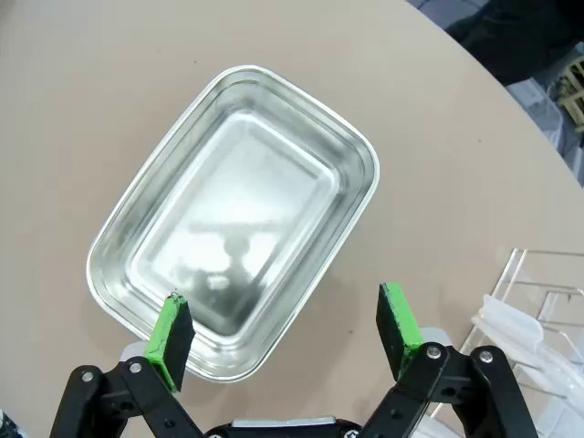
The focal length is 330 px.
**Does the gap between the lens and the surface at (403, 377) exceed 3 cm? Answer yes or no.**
Yes

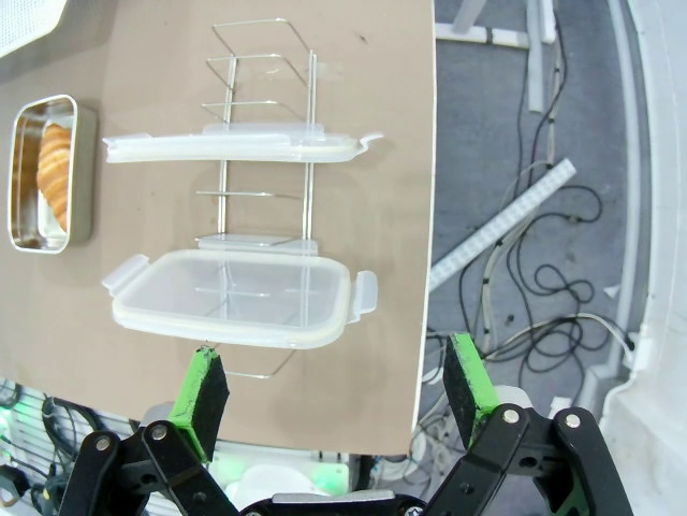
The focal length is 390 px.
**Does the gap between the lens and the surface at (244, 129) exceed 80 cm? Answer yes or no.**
No

